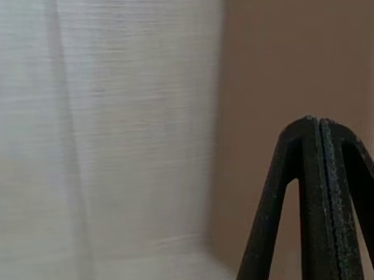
- What depth does the camera see pixel (193, 194) at (cm)?
- 25.8 centimeters
- Please tell me the depth of pixel (266, 57) as seen from the camera. Report lengths in cm.
- 23.3 centimeters
- Tell me the distance from the camera to pixel (125, 96). Report lengths in cm.
- 24.3 centimeters
- What's the length of the vector from pixel (266, 57) to pixel (161, 107) (cm)?
- 5.3 centimeters
- What's the distance between pixel (193, 194) and pixel (125, 96) (cm)?
- 5.6 centimeters
- What's the range from the camera to pixel (161, 107) (cm)?
- 24.8 centimeters
- Measure pixel (159, 12) to pixel (7, 240), straight line. Report lengths in cm.
- 11.7 centimeters
